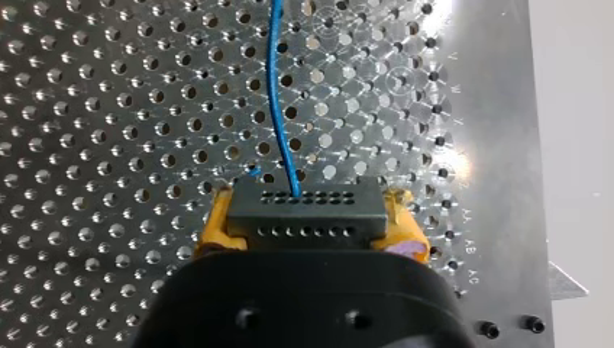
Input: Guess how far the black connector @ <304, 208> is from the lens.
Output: 4.6 in
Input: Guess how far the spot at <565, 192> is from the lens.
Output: 11.3 in
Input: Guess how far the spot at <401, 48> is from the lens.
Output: 10.5 in
